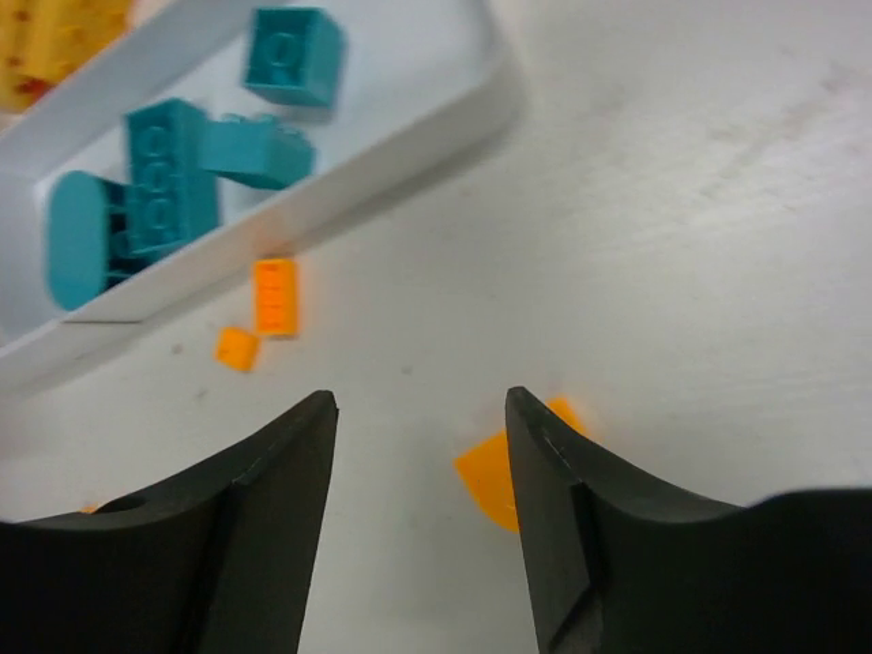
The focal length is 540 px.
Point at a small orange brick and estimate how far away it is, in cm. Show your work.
Pixel: (277, 293)
Edge pixels: (275, 259), (277, 335)
Span in pixels = √((277 − 275)² + (335 − 259)²) = 76 px
Actual span ≈ 3.3 cm
Depth = focal length × actual span ÷ span in pixels = 540 × 3.3 ÷ 76 = 23.4 cm
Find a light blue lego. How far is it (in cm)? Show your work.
Pixel: (297, 44)
Edge pixels: (249, 48), (342, 63)
Span in pixels = √((342 − 249)² + (63 − 48)²) = 94 px
Actual span ≈ 3.7 cm
Depth = focal length × actual span ÷ span in pixels = 540 × 3.7 ÷ 94 = 21.3 cm
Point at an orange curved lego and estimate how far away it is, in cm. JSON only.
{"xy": [485, 473], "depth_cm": 19.8}
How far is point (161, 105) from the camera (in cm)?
22.9
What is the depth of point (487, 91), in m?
0.171
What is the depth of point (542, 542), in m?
0.100
